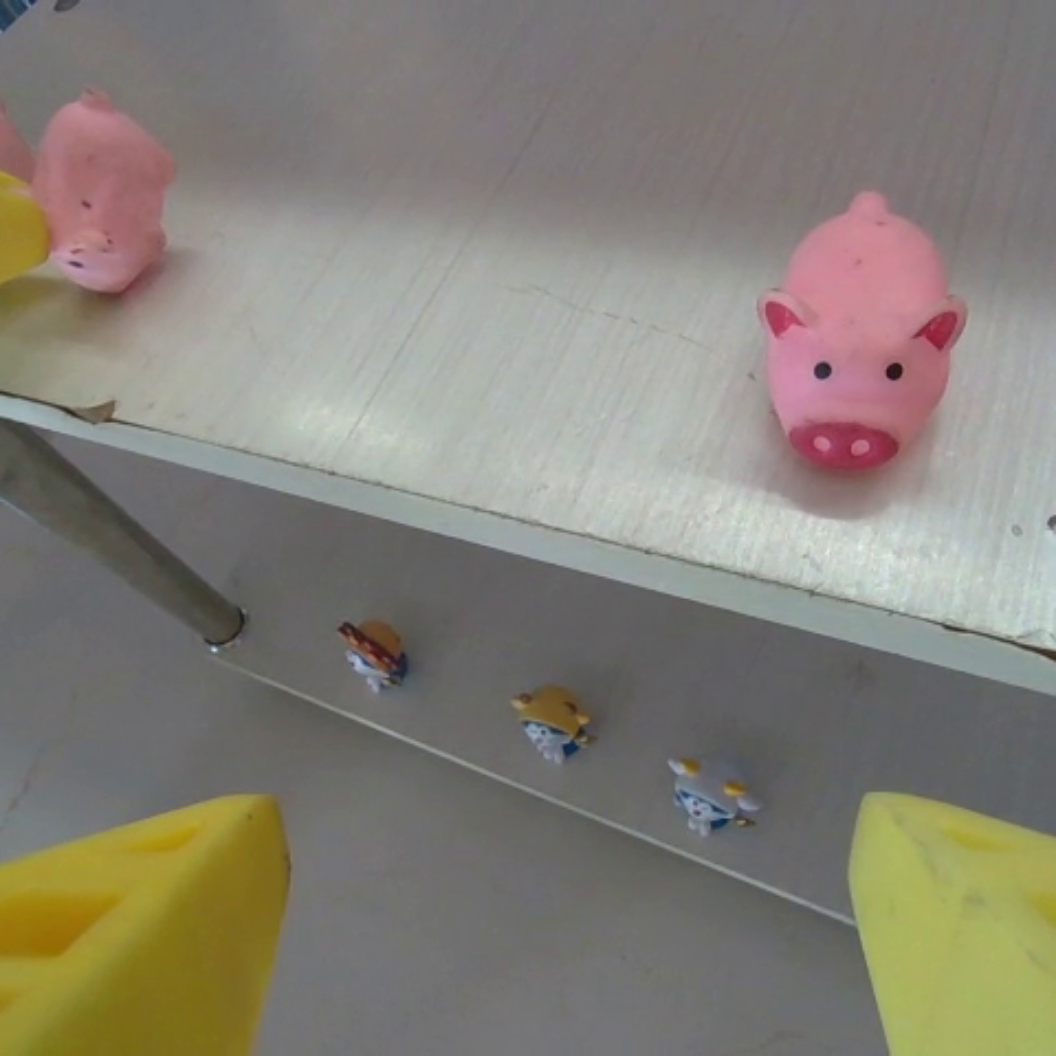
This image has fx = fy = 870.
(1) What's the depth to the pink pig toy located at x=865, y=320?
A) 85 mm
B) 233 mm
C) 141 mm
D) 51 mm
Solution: C
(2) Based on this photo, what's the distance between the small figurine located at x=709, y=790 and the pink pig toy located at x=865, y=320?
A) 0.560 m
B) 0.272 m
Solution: B
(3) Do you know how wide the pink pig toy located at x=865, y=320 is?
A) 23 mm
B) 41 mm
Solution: B
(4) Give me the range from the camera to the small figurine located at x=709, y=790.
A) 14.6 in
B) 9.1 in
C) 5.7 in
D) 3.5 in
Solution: A
